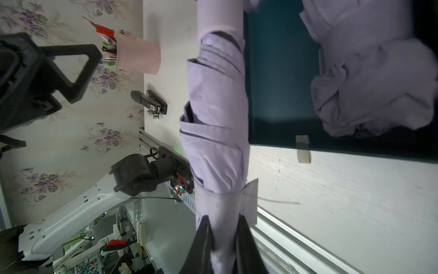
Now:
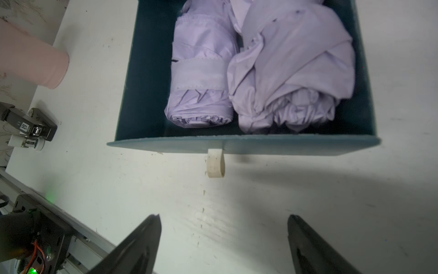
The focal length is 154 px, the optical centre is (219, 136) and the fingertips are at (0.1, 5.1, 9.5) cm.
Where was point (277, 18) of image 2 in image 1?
[359, 52]
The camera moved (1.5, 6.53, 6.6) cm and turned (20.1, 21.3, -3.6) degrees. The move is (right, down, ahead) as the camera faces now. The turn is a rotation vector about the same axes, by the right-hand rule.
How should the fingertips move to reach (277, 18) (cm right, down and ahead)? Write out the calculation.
In image 1: (359, 52)
Lens distortion: small
With the camera's turn undone = (359, 52) rotated by (-20.1, -21.3, 3.6) degrees = (272, 128)
Parallax in y = 128 - 18 = 110 px
Pixels from centre = 128 - 136 = -8 px
Depth = (focal length × move down - pixels from centre × move ahead) / parallax = (154 × 6.53 - (-8) × 6.6) / 110 = (1005.62 - (-52.8)) / 110 = 1058.42 / 110 = 9.6 cm
Right of the camera ≈ 3.6 cm
Down from the camera ≈ -6.9 cm
From the fingertips = (right, down, depth) - fingertips = (3.6, -6.9, 9.6) - (0.1, 5.1, 9.5) = (3.5, -12.0, 0.1) cm
Would the fingertips close on that exact spot? no
